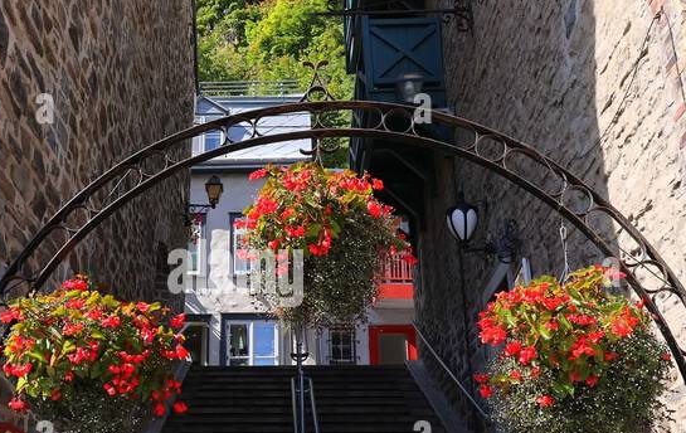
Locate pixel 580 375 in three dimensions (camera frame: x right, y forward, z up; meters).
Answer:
(1.04, 3.51, -0.73)

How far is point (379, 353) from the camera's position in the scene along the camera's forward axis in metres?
17.6

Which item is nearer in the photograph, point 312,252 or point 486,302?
point 312,252

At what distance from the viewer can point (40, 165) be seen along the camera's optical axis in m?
4.92

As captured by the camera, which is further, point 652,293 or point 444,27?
point 444,27

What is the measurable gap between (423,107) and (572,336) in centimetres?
132

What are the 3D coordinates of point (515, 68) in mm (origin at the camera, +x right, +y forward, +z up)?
(1537, 7648, 1315)

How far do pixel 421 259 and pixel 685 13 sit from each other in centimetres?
818

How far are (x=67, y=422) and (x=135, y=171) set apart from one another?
5.80 metres

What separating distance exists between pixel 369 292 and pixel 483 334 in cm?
62

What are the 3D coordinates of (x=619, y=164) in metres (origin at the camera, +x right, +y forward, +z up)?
(1.72, 5.24, 0.29)

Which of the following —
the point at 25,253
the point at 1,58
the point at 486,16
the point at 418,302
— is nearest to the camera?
the point at 25,253

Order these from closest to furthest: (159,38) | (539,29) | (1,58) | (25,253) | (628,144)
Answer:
(25,253)
(1,58)
(628,144)
(539,29)
(159,38)

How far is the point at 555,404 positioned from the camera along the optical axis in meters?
3.54

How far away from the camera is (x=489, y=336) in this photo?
3735 millimetres

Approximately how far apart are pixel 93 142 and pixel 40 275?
10.1ft

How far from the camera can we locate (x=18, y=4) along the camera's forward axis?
4.67 m

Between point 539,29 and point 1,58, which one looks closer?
point 1,58

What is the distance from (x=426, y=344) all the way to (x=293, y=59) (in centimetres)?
2081

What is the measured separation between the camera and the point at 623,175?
517 centimetres

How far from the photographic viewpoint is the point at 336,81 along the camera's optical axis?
26.5 m

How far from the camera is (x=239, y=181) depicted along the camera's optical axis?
17.4 metres

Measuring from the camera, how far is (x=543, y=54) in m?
6.84
